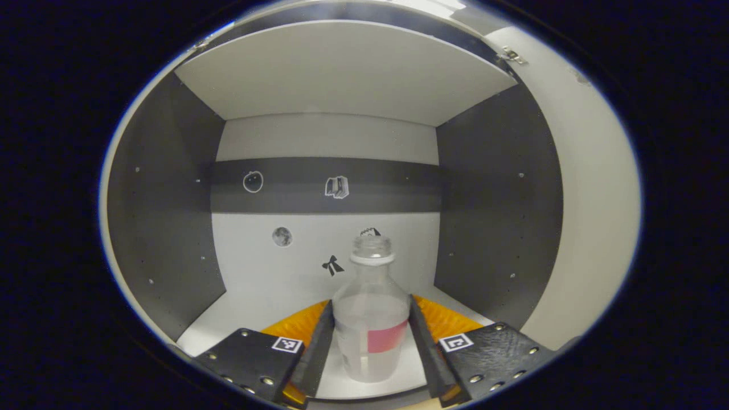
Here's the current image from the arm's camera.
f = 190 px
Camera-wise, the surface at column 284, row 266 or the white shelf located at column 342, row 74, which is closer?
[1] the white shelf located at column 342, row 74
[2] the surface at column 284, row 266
1
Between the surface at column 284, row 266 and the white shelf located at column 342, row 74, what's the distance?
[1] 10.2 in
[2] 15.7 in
2
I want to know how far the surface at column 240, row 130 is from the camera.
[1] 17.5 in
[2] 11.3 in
2
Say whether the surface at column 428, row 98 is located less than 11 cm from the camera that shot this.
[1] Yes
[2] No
2
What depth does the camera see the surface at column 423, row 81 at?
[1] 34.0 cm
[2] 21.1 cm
2
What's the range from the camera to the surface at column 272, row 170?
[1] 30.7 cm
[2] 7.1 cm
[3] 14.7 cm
1
